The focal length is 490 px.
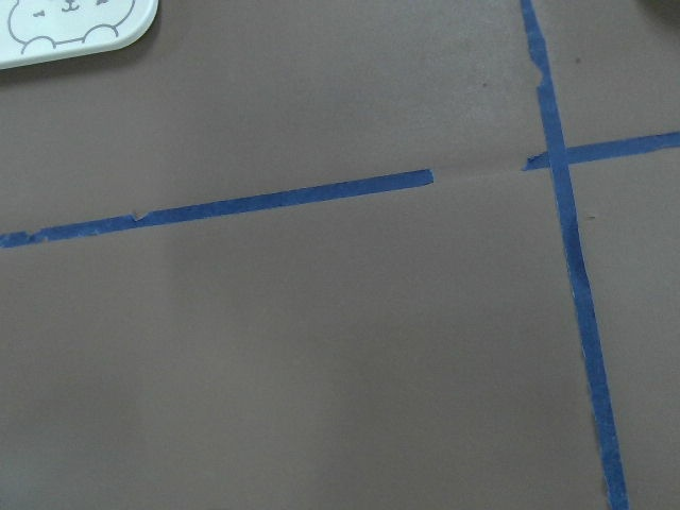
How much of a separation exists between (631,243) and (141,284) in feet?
0.970

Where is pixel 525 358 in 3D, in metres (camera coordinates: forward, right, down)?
(0.274, 0.103, 0.059)

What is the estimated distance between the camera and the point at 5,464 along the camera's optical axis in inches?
12.43

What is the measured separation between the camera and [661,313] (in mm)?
266

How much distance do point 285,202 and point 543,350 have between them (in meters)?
0.175

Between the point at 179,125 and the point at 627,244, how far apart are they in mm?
287

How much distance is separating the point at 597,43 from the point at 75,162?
346 millimetres

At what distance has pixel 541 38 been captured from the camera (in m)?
0.299

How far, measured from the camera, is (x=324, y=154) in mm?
311

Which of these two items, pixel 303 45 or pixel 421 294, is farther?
pixel 303 45

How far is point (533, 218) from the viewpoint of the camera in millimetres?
284

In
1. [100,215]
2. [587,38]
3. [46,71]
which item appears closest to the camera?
[587,38]

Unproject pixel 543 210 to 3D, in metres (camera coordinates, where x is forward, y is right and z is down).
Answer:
(0.284, 0.117, -0.025)

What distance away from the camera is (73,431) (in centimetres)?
31.1

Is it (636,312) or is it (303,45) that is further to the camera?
(303,45)

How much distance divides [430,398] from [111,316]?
0.684 feet

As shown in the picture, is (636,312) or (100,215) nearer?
(636,312)

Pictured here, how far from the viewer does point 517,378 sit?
0.897 ft

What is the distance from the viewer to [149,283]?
31.8 cm

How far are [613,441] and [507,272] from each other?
10.4cm

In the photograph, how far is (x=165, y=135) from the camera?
33.1 cm

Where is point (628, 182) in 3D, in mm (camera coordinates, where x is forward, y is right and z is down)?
(279, 163, -40)

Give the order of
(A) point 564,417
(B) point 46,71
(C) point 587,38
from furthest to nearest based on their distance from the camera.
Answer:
1. (B) point 46,71
2. (C) point 587,38
3. (A) point 564,417
